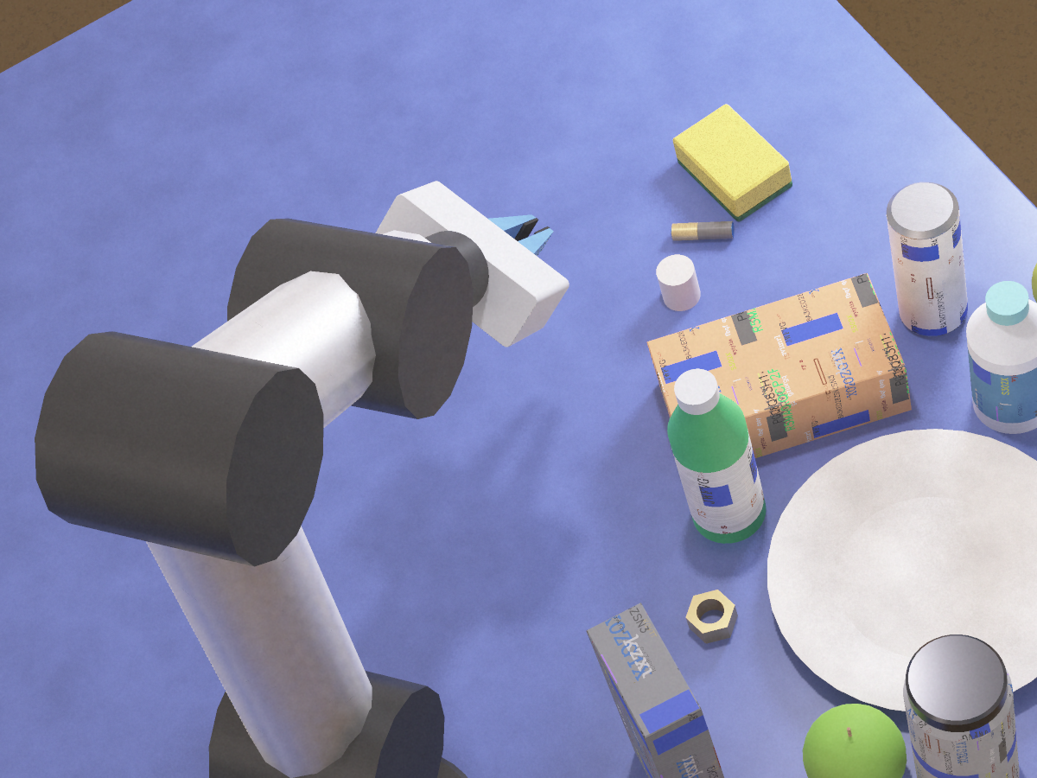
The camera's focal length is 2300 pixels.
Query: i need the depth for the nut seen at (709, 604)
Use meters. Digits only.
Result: 1.69
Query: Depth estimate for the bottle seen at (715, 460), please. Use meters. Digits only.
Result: 1.63
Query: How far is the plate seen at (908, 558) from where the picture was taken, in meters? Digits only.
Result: 1.68
